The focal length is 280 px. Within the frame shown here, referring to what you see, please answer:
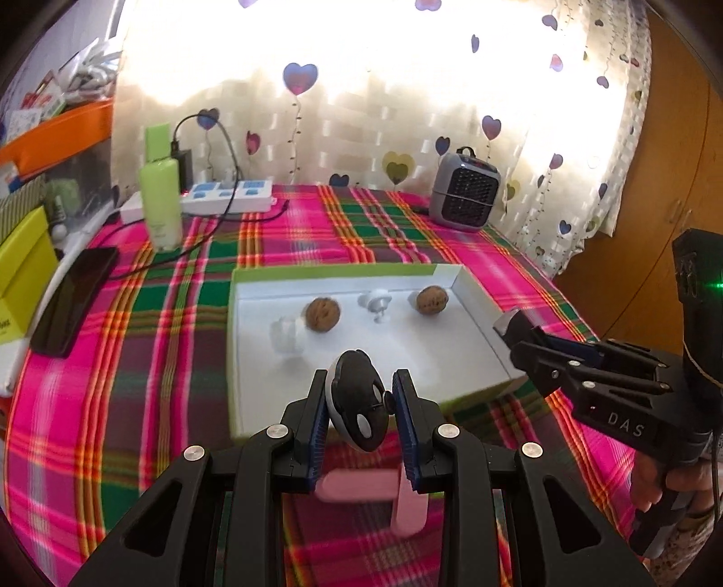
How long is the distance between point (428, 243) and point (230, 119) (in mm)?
426

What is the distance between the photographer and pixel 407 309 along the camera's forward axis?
0.277 meters

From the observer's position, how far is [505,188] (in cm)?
57.6

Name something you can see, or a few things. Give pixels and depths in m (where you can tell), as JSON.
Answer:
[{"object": "power strip", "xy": [225, 196], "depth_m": 0.346}, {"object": "green bottle", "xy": [161, 198], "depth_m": 0.231}, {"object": "black-and-white round gadget", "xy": [356, 398], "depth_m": 0.101}, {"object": "white tape roll", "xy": [285, 337], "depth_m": 0.209}, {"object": "dark phone", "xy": [75, 300]}]

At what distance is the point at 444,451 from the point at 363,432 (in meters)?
0.036

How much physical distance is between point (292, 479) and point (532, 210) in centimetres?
99.3

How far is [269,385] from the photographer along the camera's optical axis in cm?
18.8

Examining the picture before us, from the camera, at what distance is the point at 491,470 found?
0.062 m

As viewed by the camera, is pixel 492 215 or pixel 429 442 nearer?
pixel 429 442

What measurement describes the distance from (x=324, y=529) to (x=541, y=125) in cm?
85.8

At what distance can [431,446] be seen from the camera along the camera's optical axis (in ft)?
0.239

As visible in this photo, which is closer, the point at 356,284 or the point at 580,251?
the point at 356,284

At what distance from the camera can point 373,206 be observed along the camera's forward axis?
0.460m

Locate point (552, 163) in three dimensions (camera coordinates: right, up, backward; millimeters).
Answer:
(613, 459, -645)

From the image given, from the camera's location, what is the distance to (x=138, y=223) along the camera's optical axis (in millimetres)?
308

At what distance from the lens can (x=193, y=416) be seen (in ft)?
0.511

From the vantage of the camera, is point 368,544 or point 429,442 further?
point 368,544

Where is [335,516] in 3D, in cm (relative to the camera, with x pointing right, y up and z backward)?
(-1.6, -12.6, -13.2)
